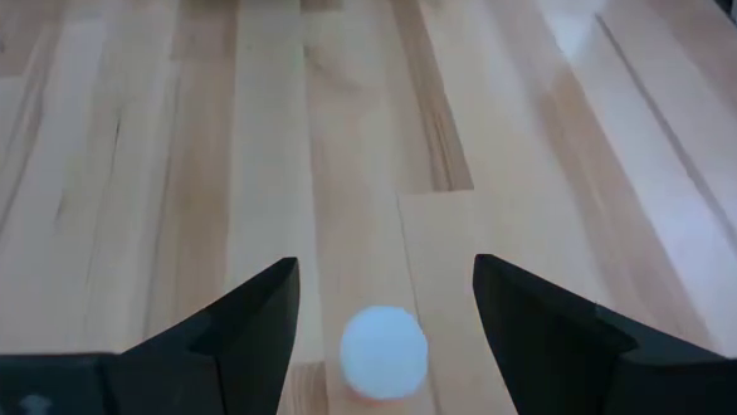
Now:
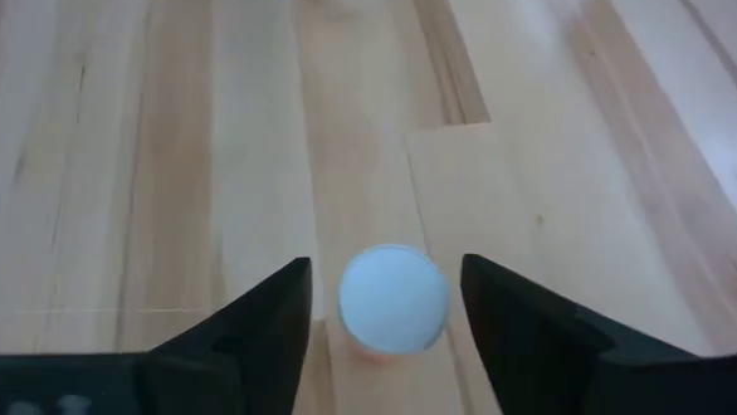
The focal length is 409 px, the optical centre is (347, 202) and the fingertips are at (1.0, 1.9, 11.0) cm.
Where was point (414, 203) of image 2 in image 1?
[405, 263]
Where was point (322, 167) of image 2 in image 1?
[326, 227]
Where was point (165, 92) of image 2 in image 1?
[190, 150]
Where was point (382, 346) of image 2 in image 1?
[375, 390]
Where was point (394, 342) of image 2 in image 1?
[385, 387]
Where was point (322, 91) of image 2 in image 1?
[327, 155]
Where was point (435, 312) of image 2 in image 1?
[418, 368]
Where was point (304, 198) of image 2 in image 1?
[310, 256]
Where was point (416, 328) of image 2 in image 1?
[405, 375]
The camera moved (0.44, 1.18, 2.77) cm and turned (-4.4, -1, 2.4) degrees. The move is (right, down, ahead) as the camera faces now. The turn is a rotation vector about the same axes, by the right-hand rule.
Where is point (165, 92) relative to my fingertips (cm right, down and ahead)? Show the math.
In image 1: (190, 150)
Lens distortion: small
With the camera's turn undone = (190, 150) rotated by (4.4, 1, -2.4) degrees = (194, 125)
Disparity in y = 125 − 92 = 33 px
Pixels from centre = 125 − 202 = -77 px
Depth = (focal length × move down − pixels from centre × move ahead) ÷ disparity = (409 × 1.18 − (-77) × 2.77) ÷ 33 = (482.62 − (-213.29)) ÷ 33 = 695.91 ÷ 33 = 21.1 cm
Right of the camera = (x − centre x) × depth ÷ focal length = (165 − 347) × 21.1 ÷ 409 = -9.4 cm
Down from the camera = (y − centre y) × depth ÷ focal length = (92 − 202) × 21.1 ÷ 409 = -5.7 cm
Offset = (right, down, depth) − fingertips = (-9.4, -5.7, 21.1) − (1.0, 1.9, 11.0) = (-10.4, -7.6, 10.1) cm
Is that point where the fingertips would close? no
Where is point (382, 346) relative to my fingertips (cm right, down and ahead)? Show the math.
In image 1: (375, 390)
Lens distortion: small
With the camera's turn undone = (375, 390) rotated by (4.4, 1, -2.4) degrees = (388, 352)
Disparity in x = 388 − 382 = 6 px, too small to triangulate
Estimated depth ≈ 9.7 cm
Right of the camera = (x − centre x) × depth ÷ focal length = (382 − 347) × 9.7 ÷ 409 = 0.8 cm
Down from the camera = (y − centre y) × depth ÷ focal length = (346 − 202) × 9.7 ÷ 409 = 3.4 cm
Offset = (right, down, depth) − fingertips = (0.8, 3.4, 9.7) − (1.0, 1.9, 11.0) = (-0.2, 1.5, -1.3) cm
Is that point where the fingertips would close? maybe
